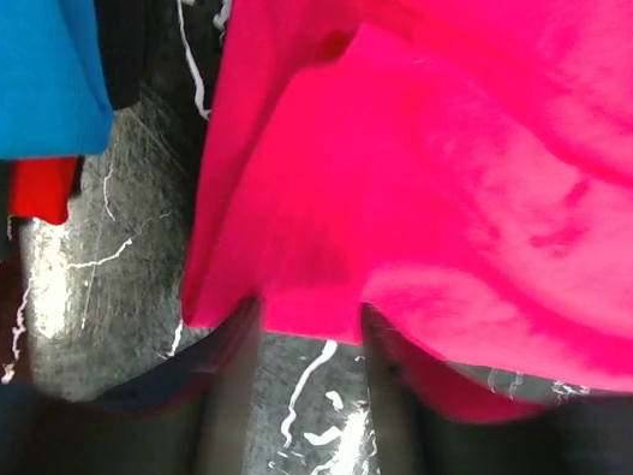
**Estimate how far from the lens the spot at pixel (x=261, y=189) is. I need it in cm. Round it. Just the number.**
14

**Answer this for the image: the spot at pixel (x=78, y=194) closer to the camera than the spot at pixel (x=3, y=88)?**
No

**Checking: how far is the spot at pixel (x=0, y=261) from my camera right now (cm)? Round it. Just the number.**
14

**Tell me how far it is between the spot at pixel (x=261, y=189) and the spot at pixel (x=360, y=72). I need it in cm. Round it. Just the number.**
4

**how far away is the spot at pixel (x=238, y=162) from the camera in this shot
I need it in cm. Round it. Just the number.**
14

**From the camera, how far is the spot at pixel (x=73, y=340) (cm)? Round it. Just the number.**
15

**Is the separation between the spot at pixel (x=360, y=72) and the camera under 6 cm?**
No

